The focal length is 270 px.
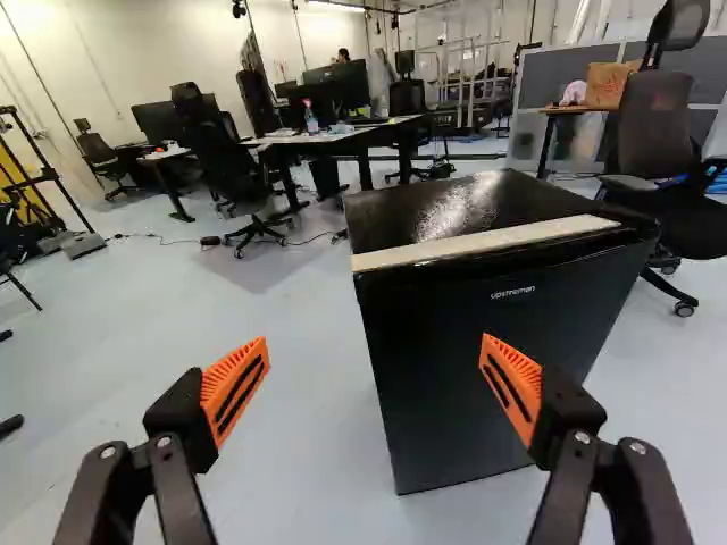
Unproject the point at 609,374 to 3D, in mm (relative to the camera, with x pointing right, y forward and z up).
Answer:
(909, 1034, -348)

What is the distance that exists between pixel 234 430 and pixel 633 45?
150.76 inches

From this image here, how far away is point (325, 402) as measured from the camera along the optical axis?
3.503ft

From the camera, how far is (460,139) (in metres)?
5.137

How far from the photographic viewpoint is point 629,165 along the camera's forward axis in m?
1.144

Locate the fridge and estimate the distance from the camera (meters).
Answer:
(444, 342), 0.457 meters

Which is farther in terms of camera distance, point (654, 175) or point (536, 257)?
point (654, 175)

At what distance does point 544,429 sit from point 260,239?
265.8cm

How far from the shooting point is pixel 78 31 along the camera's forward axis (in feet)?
11.961

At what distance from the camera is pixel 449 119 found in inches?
199.52

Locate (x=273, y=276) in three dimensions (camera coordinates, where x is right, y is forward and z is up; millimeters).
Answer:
(-710, 1901, 54)

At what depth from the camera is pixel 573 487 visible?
8.8 cm

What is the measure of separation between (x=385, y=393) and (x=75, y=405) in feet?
5.115

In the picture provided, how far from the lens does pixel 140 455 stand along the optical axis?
102 millimetres

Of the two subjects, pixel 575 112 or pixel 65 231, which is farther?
pixel 65 231

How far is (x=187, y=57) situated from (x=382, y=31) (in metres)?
4.175

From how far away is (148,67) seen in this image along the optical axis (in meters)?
4.370

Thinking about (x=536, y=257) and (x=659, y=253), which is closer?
(x=536, y=257)
